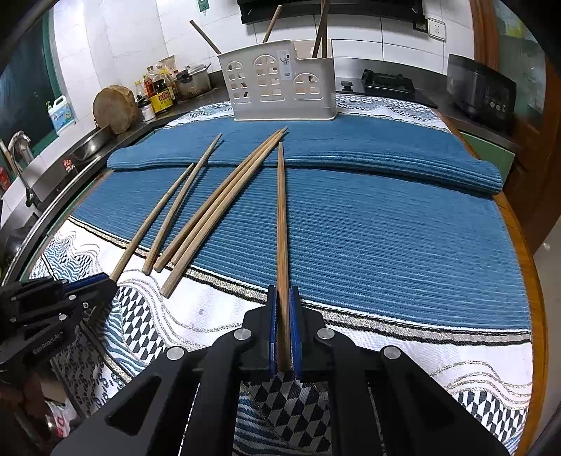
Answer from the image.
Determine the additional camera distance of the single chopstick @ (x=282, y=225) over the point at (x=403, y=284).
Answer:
4.4 centimetres
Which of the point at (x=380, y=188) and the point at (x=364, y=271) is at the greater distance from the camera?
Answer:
the point at (x=380, y=188)
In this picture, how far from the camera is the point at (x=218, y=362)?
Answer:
6.3 centimetres
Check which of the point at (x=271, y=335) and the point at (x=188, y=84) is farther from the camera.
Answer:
the point at (x=188, y=84)
